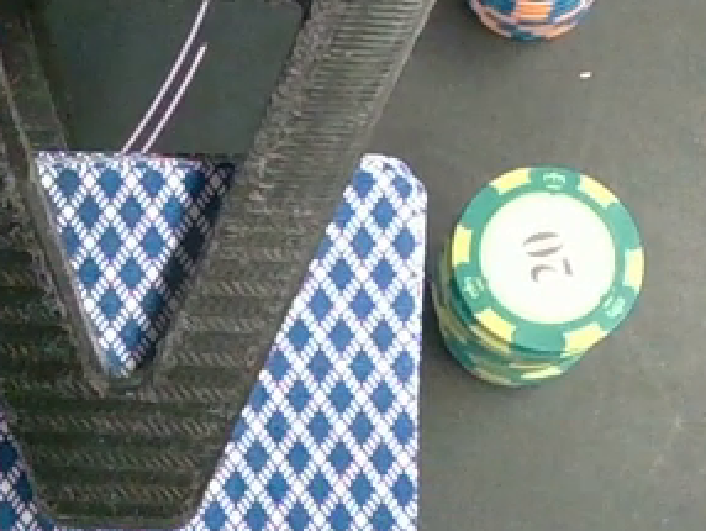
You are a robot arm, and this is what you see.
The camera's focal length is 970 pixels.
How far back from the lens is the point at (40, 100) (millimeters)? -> 117
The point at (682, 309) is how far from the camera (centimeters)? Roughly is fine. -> 28
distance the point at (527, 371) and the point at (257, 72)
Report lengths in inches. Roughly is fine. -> 5
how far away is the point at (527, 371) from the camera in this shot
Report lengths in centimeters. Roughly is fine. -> 24
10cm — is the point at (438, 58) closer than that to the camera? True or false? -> False.
